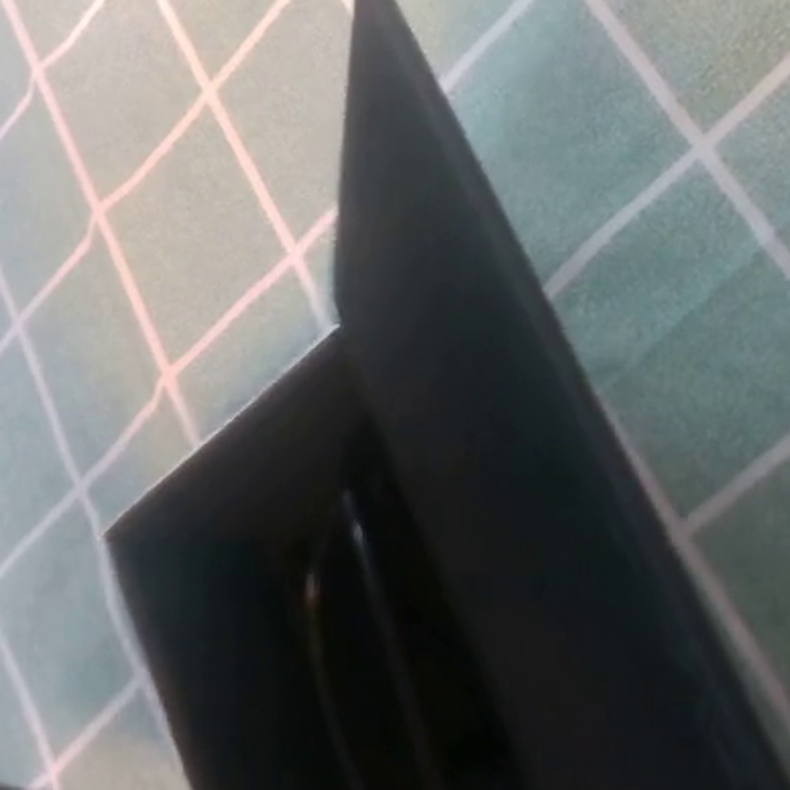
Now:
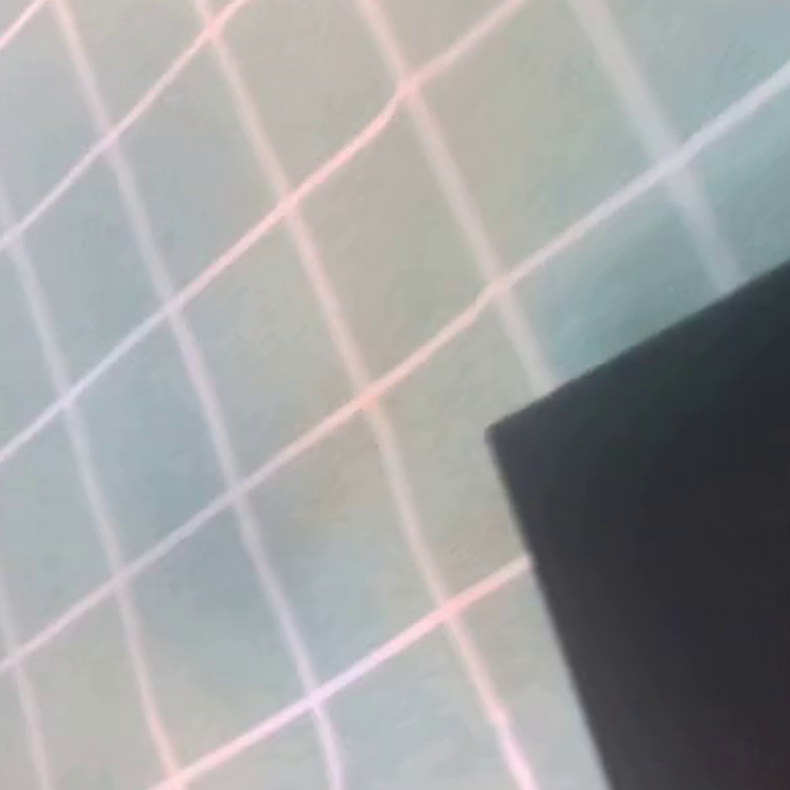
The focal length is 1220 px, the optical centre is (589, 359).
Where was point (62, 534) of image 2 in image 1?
out of view
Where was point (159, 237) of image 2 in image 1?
out of view
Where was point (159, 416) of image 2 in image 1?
out of view
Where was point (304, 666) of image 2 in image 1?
[46, 734]
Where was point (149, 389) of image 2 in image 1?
out of view
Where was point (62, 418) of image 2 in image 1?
out of view
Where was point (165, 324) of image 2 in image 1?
out of view
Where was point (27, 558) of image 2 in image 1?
out of view
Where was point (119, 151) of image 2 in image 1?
out of view
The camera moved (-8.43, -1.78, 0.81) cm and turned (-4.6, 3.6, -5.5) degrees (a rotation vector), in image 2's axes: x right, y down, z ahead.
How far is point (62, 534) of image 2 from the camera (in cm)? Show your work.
Match in image 1: out of view, so can't triangulate
Estimated depth ≈ 31.0 cm
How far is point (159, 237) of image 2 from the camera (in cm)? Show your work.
Match in image 1: out of view, so can't triangulate
Estimated depth ≈ 30.6 cm
